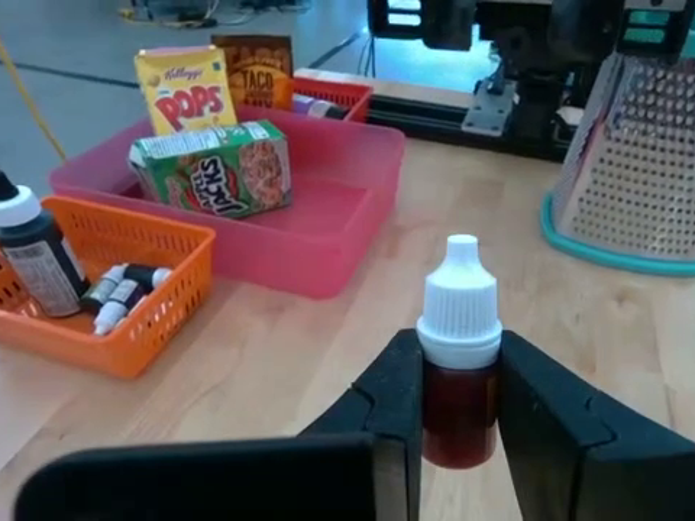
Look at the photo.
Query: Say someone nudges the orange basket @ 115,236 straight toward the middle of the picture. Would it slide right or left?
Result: right
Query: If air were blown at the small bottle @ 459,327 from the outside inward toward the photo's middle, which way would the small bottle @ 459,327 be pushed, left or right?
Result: left
